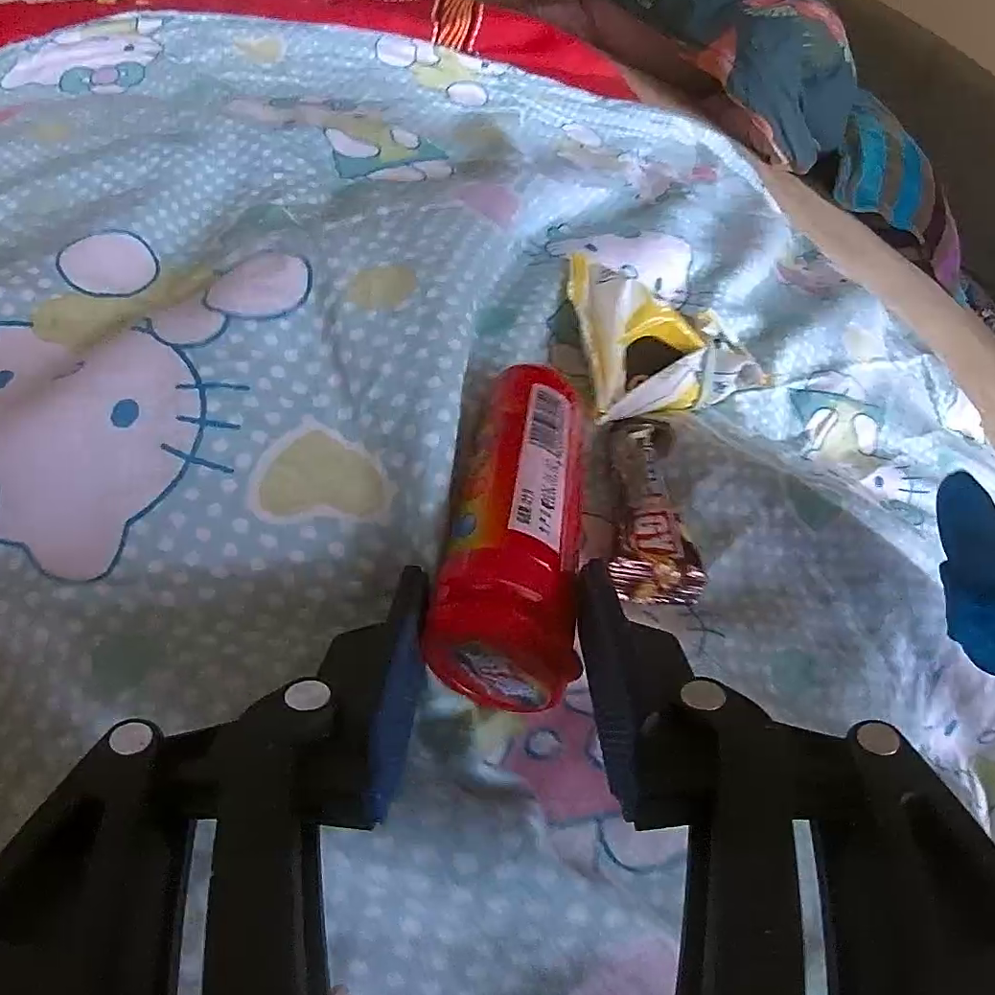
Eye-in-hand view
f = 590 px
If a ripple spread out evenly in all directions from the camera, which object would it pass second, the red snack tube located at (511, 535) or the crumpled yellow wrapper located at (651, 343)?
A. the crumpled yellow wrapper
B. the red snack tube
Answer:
A. the crumpled yellow wrapper
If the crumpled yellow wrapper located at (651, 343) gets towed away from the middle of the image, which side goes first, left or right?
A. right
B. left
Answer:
A. right
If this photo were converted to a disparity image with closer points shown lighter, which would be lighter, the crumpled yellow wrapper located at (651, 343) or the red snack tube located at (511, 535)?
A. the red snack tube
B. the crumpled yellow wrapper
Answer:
A. the red snack tube
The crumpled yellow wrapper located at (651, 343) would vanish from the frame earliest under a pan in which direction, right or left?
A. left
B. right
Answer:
A. left
